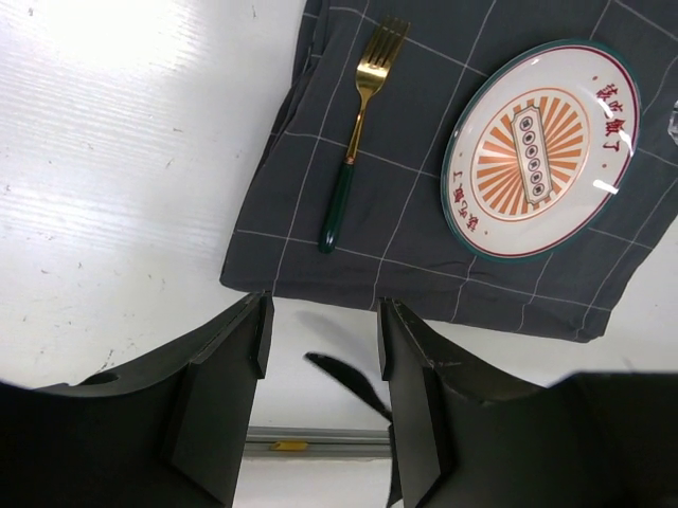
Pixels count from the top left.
estimated width of the plate:
19.7 centimeters.
depth to the fork:
29.8 centimeters.
